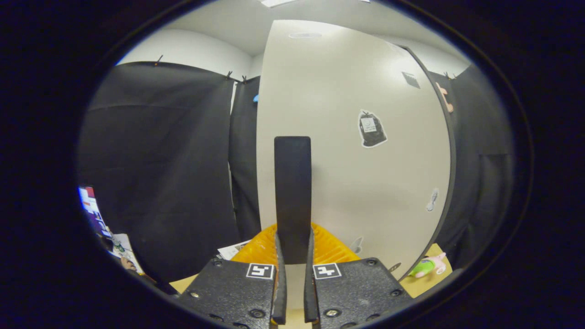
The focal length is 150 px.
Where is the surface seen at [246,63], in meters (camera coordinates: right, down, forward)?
(-0.582, -1.469, 1.295)

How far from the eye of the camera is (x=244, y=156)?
80.1 centimetres

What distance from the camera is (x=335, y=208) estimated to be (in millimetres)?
130

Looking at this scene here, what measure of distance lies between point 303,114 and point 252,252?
143 millimetres

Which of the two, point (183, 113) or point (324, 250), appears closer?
point (324, 250)

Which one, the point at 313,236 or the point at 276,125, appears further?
the point at 276,125

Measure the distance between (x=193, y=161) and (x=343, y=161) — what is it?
29.90 inches

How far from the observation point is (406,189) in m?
0.109

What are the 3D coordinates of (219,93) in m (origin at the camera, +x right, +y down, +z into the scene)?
(-0.463, -0.528, 0.718)

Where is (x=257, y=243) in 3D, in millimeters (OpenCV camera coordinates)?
(-26, 65, 95)

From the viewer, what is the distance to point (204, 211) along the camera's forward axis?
663mm

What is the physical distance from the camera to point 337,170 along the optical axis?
0.129m

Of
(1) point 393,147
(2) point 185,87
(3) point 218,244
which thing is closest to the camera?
(1) point 393,147

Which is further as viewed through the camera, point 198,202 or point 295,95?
point 198,202

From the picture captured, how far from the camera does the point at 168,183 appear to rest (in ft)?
1.696

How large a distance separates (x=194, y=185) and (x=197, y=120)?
0.398 metres

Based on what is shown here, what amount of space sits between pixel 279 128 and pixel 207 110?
0.791 metres

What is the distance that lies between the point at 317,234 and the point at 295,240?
20 mm

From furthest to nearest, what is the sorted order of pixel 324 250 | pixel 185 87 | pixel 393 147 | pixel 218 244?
pixel 218 244 → pixel 185 87 → pixel 393 147 → pixel 324 250

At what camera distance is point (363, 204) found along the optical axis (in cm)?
12.2

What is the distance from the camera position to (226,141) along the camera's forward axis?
792 millimetres

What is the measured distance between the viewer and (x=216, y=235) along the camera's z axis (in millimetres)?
697

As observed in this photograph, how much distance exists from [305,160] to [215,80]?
99.1cm
